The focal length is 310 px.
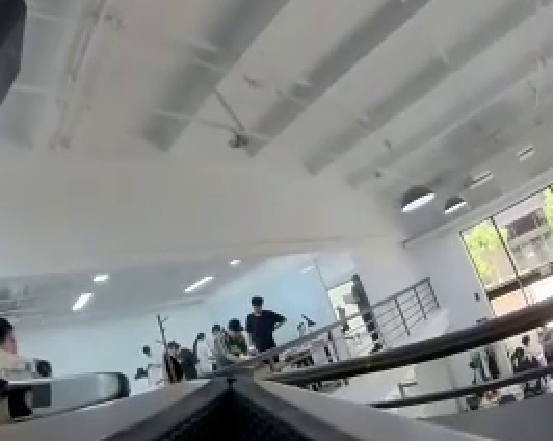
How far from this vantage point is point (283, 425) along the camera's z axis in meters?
0.081

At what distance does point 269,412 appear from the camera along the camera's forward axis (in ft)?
0.286

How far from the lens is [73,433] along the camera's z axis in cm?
6.5

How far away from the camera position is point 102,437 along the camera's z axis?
0.216 feet

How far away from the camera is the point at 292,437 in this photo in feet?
0.256

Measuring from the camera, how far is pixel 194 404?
3.49 inches

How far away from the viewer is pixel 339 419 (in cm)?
8.2

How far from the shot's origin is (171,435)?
7.4cm
